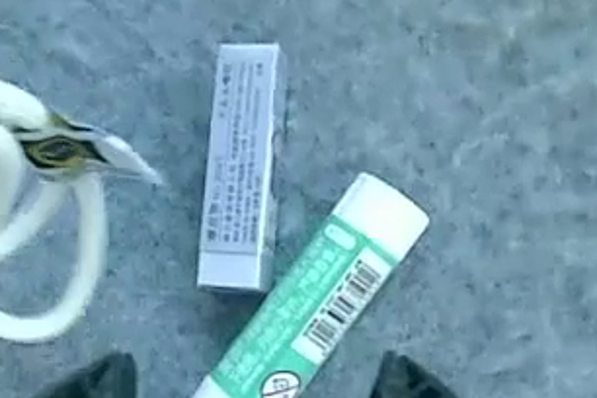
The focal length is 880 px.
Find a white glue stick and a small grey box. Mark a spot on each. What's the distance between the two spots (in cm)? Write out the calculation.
White glue stick: at (293, 334), depth ≈ 20.2 cm
Small grey box: at (240, 164), depth ≈ 21.2 cm
Difference in the image plane ≈ 4.1 cm
Depth difference = 21.2 − 20.2 = 1.0 cm
Distance = √(difference in the image plane² + depth difference²) = √(4.1² + 1.0²) = 4.2 cm
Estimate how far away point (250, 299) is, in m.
0.222
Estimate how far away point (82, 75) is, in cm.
24.5
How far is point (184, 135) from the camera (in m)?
0.234
